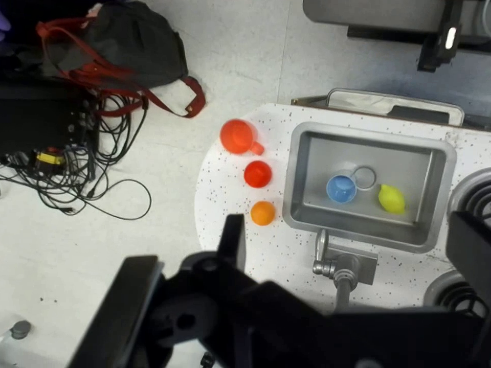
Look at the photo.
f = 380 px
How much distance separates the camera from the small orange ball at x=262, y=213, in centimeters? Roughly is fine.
Approx. 62 cm
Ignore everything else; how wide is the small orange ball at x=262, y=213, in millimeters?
Approx. 43 mm
